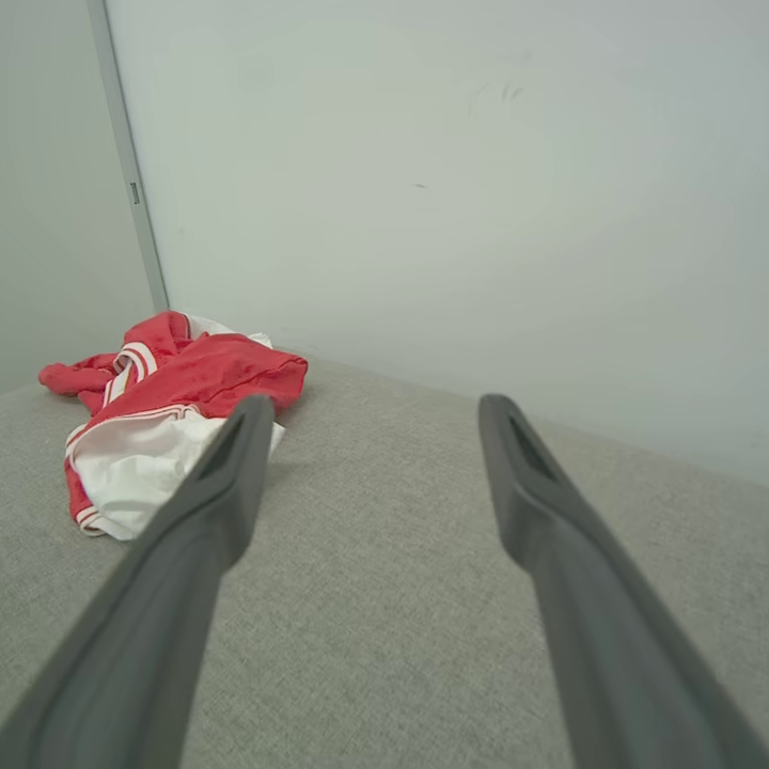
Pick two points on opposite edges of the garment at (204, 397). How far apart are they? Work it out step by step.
Real size ≈ 19.5 cm
Edge pixels: (63, 466), (294, 355)
Size in the image = √((294 - 63)² + (466 - 355)²) = 256 px
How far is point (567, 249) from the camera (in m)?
0.536
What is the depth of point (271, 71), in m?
0.689
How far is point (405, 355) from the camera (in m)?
0.723
